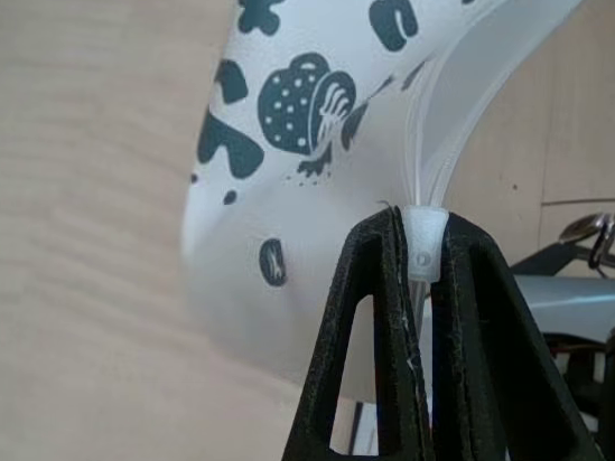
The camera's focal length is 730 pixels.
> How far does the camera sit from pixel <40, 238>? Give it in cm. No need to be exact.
30
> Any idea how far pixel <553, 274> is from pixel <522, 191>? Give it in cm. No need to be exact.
34
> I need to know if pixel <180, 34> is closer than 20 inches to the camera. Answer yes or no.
Yes
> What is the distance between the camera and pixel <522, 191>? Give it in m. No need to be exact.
1.21
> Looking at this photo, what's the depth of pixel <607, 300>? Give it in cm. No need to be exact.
82
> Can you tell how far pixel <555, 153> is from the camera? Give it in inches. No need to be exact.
49
